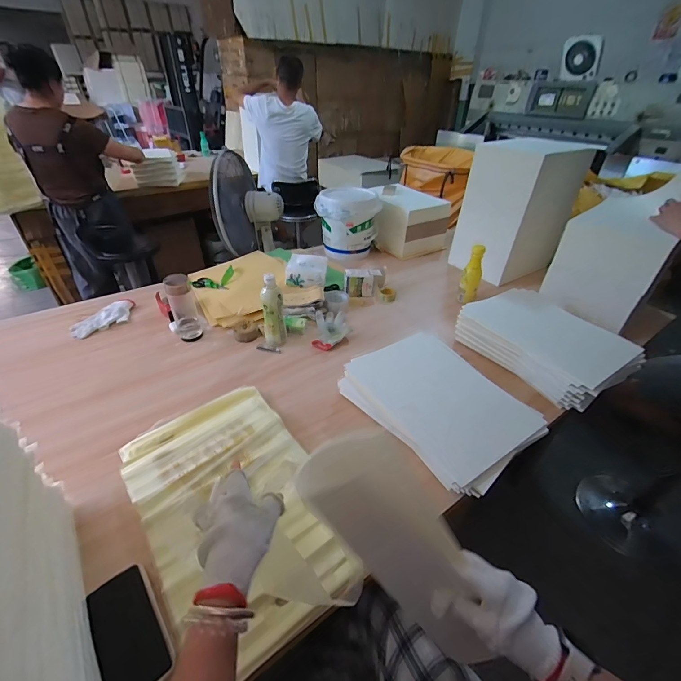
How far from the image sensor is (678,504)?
4.384 feet

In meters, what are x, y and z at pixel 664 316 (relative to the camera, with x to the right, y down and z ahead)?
(1.242, -0.092, 1.315)

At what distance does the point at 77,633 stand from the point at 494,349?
986 mm

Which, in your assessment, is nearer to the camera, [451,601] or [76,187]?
[451,601]

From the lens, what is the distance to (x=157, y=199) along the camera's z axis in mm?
2234

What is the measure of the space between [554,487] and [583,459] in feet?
0.69

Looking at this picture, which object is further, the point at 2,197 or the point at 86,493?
the point at 2,197

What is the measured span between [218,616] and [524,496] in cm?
155.8

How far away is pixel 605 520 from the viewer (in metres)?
1.41

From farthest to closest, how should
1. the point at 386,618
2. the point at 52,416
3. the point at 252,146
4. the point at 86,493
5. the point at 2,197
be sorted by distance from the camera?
the point at 252,146 > the point at 2,197 > the point at 52,416 > the point at 86,493 > the point at 386,618

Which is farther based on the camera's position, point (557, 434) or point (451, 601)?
point (557, 434)

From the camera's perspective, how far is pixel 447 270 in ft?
4.58

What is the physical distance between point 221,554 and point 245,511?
4.4 centimetres

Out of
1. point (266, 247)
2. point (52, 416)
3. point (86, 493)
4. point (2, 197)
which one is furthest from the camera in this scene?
point (2, 197)

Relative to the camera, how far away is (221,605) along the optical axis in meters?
0.31

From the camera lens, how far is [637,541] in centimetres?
134.9

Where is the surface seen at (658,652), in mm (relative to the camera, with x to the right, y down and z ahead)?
(1178, 1154, 1269)

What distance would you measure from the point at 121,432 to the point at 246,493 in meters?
0.54

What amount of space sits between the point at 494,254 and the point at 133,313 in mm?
1276

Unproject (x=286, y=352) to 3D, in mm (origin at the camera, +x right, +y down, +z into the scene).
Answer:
(-154, 34, 975)

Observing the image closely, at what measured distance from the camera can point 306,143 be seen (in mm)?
2226

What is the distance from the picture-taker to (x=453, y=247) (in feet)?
4.80

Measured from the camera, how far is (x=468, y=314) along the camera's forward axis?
38.96 inches
